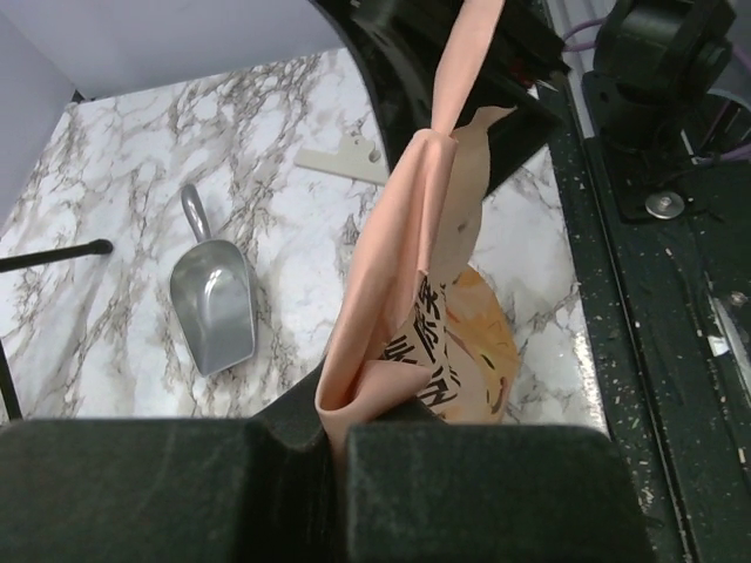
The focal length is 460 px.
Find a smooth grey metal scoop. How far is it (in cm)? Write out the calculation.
Location: (209, 282)
Endpoints: (170, 287), (247, 265)
Apparent span = sqrt((247 - 170)^2 + (287 - 265)^2) = 80 px
True span ≈ 7.5 cm
Depth = focal length * true span / apparent span = 460 * 7.5 / 80 = 43.1 cm
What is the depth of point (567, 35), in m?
0.533
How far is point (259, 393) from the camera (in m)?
0.409
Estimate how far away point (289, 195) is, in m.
0.520
